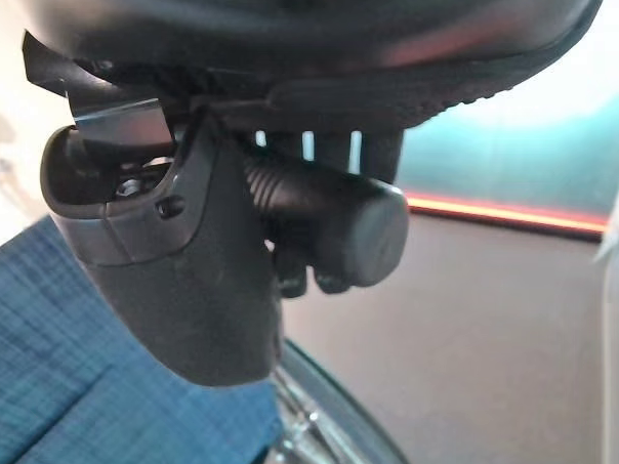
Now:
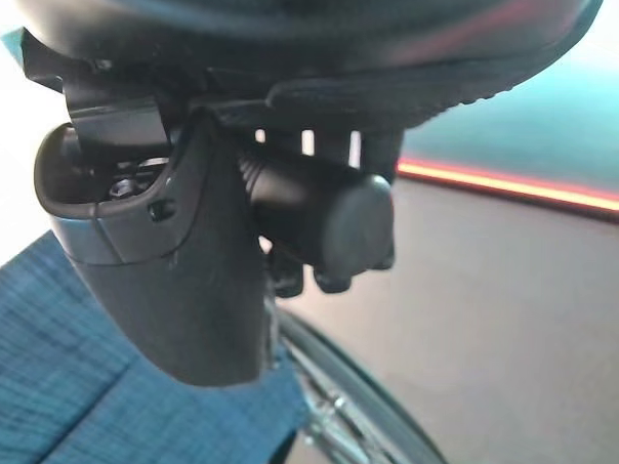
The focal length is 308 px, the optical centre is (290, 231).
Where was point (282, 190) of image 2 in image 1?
moved
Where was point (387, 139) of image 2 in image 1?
on the gripper
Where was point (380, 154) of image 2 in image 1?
on the gripper
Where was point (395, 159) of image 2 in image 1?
on the gripper
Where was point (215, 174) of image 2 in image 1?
on the gripper
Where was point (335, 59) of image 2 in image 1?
on the gripper
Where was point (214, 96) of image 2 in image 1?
on the gripper
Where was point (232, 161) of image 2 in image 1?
on the gripper
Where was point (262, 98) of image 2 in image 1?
on the gripper
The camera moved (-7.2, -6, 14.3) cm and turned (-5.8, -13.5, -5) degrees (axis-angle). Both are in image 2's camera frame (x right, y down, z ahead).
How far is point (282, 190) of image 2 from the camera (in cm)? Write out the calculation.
In image 1: it moved, so can't triangulate
Depth by eye ≈ 9.0 cm
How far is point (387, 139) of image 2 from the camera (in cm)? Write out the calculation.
In image 1: it moves with the camera, so can't triangulate
Depth by eye ≈ 10.5 cm
